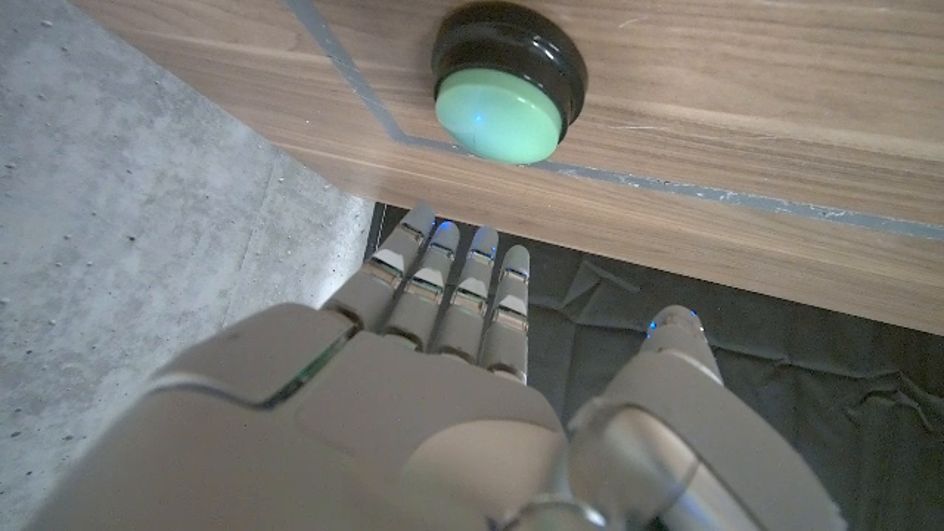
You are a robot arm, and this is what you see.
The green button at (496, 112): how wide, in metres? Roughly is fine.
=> Just about 0.06 metres.
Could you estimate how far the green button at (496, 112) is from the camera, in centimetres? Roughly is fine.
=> That's 16 centimetres.
